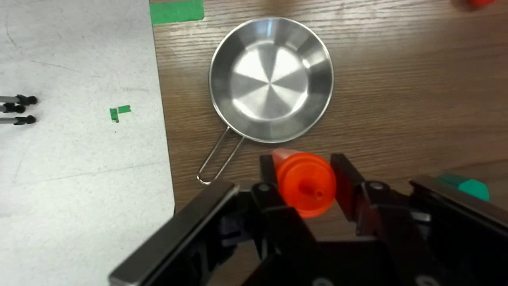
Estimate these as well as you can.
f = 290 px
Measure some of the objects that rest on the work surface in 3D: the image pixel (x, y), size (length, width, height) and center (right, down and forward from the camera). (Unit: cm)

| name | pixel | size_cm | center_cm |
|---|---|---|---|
| metal bowl with handle | [271, 79] | [18.7, 13.4, 2.3] | [-0.3, -5.7, 33.4] |

